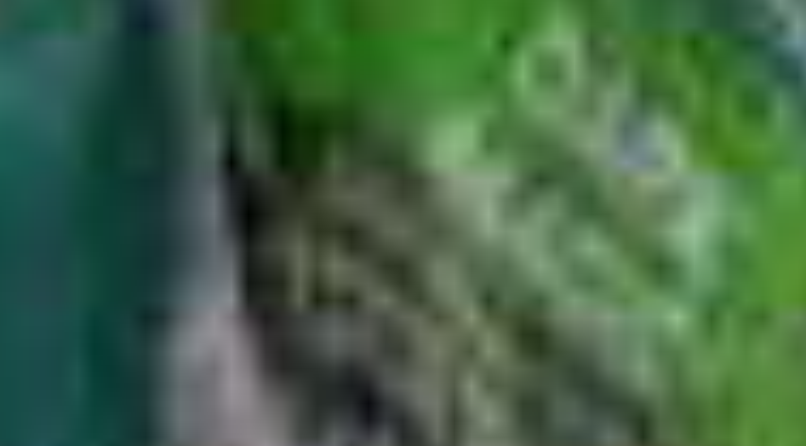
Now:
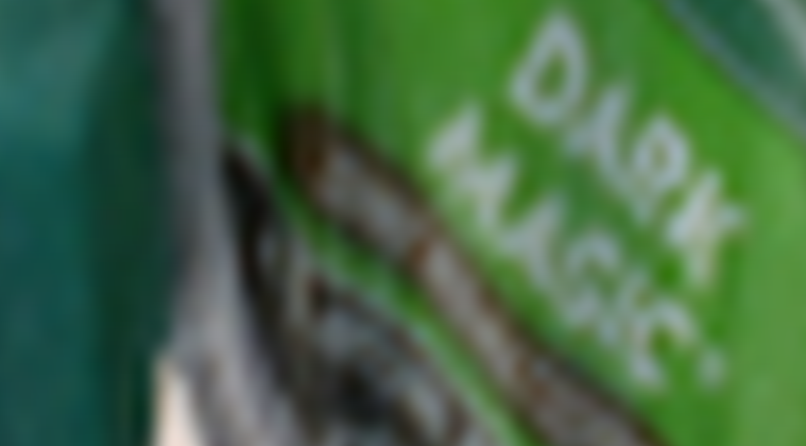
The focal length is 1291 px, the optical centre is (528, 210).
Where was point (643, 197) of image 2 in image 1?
moved
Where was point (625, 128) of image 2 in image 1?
moved
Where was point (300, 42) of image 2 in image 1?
moved
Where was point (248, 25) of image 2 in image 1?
moved
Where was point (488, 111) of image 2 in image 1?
moved
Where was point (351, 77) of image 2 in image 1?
moved
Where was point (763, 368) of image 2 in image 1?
moved
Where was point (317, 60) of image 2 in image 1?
moved
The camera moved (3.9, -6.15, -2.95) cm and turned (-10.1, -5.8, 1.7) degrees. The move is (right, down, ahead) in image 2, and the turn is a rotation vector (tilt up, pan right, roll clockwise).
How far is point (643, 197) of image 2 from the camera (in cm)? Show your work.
Match in image 1: it moved, so can't triangulate
Depth by eye ≈ 8.9 cm
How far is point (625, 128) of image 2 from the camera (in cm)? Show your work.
Match in image 1: it moved, so can't triangulate
Depth by eye ≈ 8.8 cm
